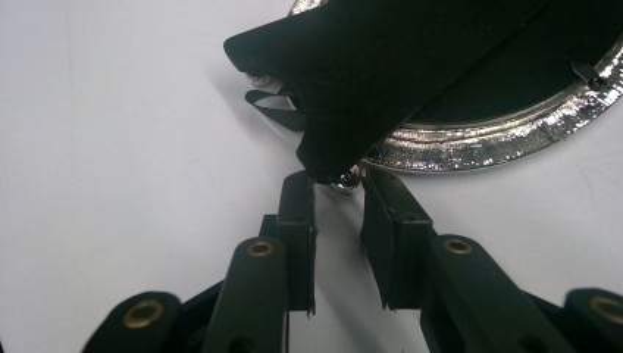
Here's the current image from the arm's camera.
- Point to a black cloth, then give the depth in centimeters. Don't guess: give 'none' if it isn't shown.
- (412, 66), 10.1cm
- Estimate the distance between the camera and the silver oval plate at (501, 143). Don't guess: give 'none' if it isn't shown.
- Approx. 11.4cm
- camera to the spot at (212, 125) distance pls
- Approx. 12.7cm
- Distance of the spot at (470, 93) from the lens?
- Approx. 11.0cm
